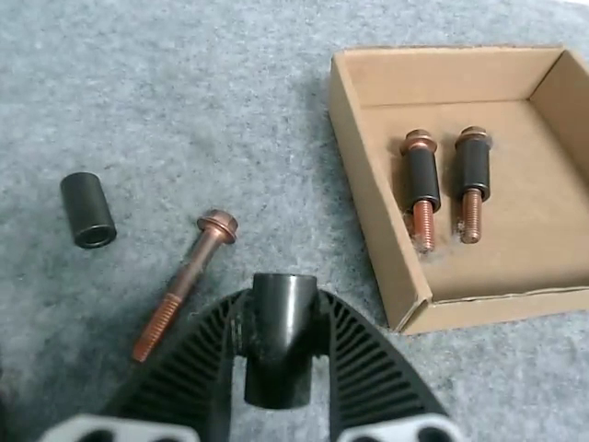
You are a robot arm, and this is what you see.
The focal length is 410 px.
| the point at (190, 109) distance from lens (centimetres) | 25 |
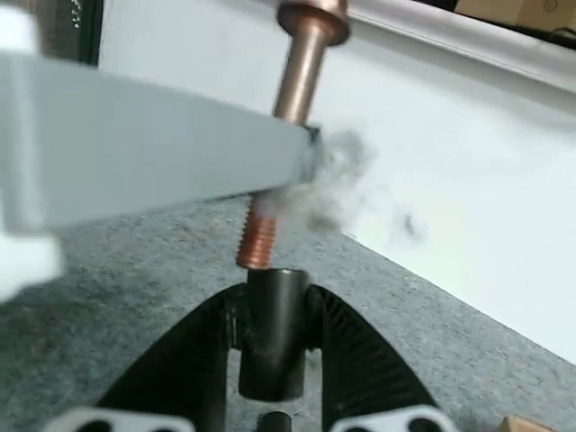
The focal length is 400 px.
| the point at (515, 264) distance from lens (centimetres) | 42 |
